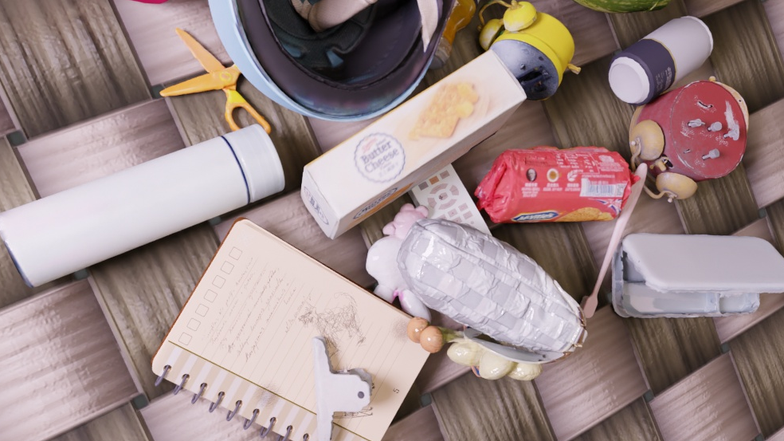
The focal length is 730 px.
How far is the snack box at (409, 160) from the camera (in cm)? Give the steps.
Edge pixels: (307, 210), (514, 76)
Actual size parallel to the image plane ~ 22.8 cm
Size in pixels = sqrt((514 - 307)**2 + (210 - 76)**2) = 247 px
Distance from the camera = focal length * actual size / size in pixels = 730 * 22.8 / 247 = 67.4 cm
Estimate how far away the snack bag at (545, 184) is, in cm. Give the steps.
Edge pixels: (477, 185), (635, 182)
Actual size parallel to the image plane ~ 16.6 cm
Size in pixels = sqrt((635 - 477)**2 + (185 - 182)**2) = 158 px
Distance from the camera = focal length * actual size / size in pixels = 730 * 16.6 / 158 = 76.7 cm
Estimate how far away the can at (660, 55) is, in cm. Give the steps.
Edge pixels: (612, 91), (710, 30)
Actual size parallel to the image plane ~ 13.2 cm
Size in pixels = sqrt((710 - 612)**2 + (91 - 30)**2) = 115 px
Distance from the camera = focal length * actual size / size in pixels = 730 * 13.2 / 115 = 83.8 cm
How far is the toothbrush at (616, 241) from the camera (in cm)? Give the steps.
Edge pixels: (644, 164), (585, 318)
Actual size parallel to the image plane ~ 18.2 cm
Size in pixels = sqrt((644 - 585)**2 + (318 - 164)**2) = 165 px
Distance from the camera = focal length * actual size / size in pixels = 730 * 18.2 / 165 = 80.5 cm
